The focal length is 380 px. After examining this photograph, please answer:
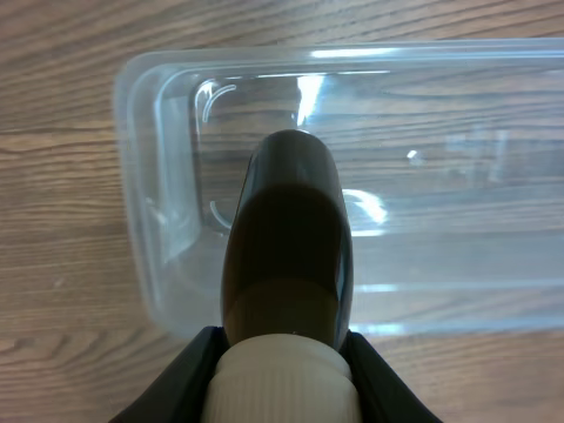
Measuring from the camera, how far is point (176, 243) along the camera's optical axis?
0.919ft

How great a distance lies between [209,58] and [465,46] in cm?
16.1

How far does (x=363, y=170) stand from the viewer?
0.869 feet

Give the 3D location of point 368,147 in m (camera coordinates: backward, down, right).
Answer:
(-0.259, -0.043, 0.058)

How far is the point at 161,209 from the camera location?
10.66 inches

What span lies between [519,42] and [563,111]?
0.06 m

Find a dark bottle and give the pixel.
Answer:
[287, 223]

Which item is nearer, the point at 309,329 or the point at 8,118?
the point at 309,329

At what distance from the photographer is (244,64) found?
0.787 ft

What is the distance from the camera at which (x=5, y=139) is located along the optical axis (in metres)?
0.25

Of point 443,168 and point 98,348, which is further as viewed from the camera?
point 98,348

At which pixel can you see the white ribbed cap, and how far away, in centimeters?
[283,376], 6.7 centimeters

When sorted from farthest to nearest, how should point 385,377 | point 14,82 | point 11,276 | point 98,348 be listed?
point 98,348 → point 11,276 → point 14,82 → point 385,377

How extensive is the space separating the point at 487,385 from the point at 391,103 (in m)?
0.26

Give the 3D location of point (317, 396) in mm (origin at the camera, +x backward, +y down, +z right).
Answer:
(-65, 32, 6)

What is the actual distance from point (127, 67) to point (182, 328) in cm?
19.7

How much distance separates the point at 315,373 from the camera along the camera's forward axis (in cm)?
6.9

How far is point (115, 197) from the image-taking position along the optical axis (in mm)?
267

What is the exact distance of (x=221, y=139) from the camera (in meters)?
0.26
